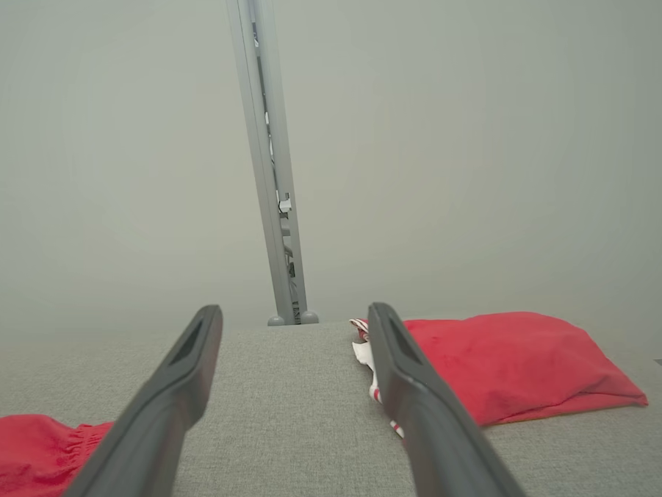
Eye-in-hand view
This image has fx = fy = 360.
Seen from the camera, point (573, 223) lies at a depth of 728 millimetres.
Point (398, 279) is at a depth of 758 millimetres.
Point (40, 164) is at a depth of 661 millimetres.
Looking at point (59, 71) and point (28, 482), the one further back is point (59, 71).
